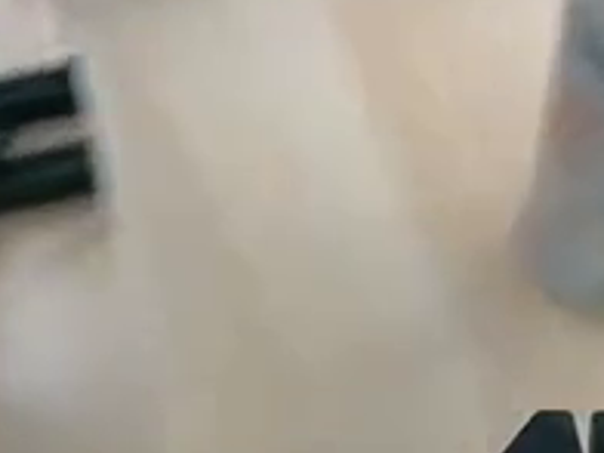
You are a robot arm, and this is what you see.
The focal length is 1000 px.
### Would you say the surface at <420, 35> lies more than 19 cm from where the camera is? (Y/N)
Y

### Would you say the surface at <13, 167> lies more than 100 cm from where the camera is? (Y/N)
N

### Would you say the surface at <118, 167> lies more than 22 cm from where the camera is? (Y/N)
Y

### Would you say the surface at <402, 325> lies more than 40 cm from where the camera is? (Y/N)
N

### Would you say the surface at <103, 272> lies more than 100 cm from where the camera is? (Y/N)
N

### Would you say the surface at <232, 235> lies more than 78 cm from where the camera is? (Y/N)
N

